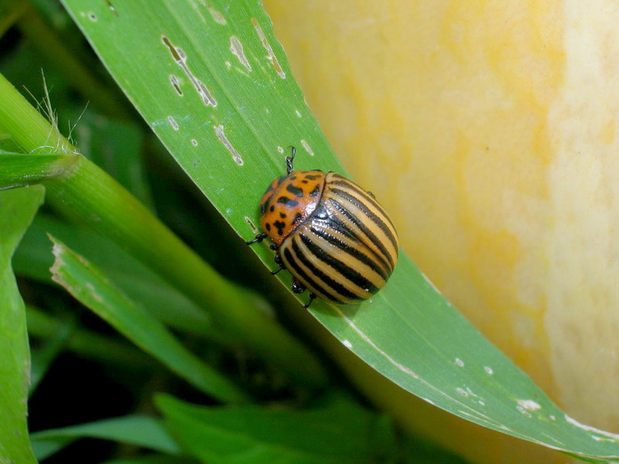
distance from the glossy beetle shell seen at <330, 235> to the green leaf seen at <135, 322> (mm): 16
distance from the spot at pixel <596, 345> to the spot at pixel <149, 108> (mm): 32
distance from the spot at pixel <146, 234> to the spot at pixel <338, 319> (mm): 14
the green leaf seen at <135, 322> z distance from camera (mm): 62
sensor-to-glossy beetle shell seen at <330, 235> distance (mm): 57
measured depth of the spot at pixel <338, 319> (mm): 56
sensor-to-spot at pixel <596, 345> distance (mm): 56
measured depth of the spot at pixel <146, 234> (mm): 56
